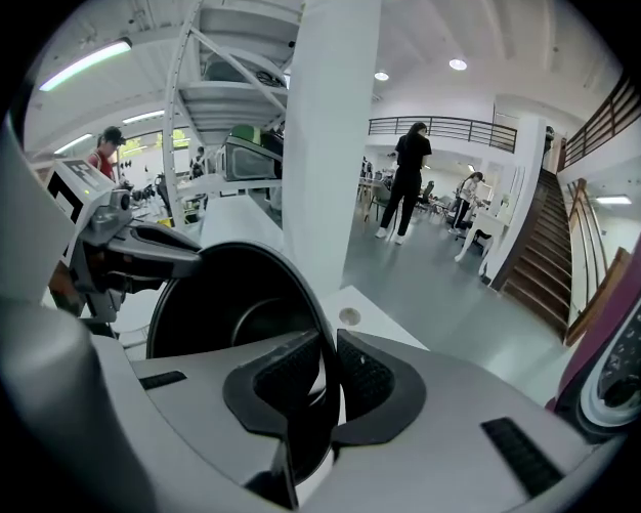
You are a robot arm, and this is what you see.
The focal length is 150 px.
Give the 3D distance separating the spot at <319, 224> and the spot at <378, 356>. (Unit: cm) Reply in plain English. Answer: approx 57cm
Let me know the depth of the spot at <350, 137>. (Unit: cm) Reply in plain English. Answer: It's 47cm away.
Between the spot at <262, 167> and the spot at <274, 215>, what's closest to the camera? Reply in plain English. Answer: Going with the spot at <262, 167>.
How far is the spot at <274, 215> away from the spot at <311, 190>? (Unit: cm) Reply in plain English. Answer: They're about 226cm apart.
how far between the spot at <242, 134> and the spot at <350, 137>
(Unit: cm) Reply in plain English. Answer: It comes to 44cm.
